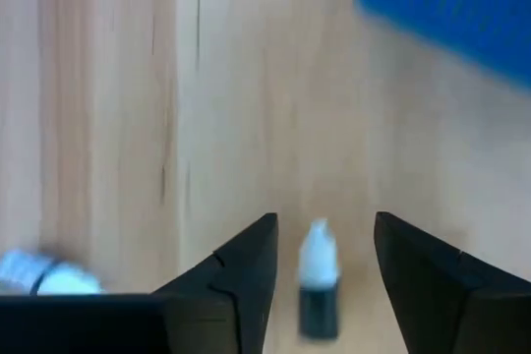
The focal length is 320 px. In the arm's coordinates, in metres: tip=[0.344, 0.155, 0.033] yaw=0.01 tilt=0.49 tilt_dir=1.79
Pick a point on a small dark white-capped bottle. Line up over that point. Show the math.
Small dark white-capped bottle: at (319, 269)
Where the gripper would land: (334, 224)
Gap right in the image ≈ -0.007 m
Gap up in the image ≈ -0.018 m
Image right, in the arm's axes = (cos(yaw), sin(yaw)) = (cos(0.01), sin(0.01)) = (1.000, 0.010)
Image up, in the arm's axes = (-sin(yaw), cos(yaw)) = (-0.010, 1.000)
Move = gap right * image right + gap up * image up = -0.007 * (1.000, 0.010) + (-0.018) * (-0.010, 1.000) = (-0.007, -0.018) m
Target = tip + move = (0.344, 0.155) + (-0.007, -0.018) = (0.337, 0.137) m
Distance to move = sqrt((-0.007)^2 + (-0.018)^2) = 0.019 m
Lined up before the move (within 0.02 m)? 0.019 < 0.02, so yes
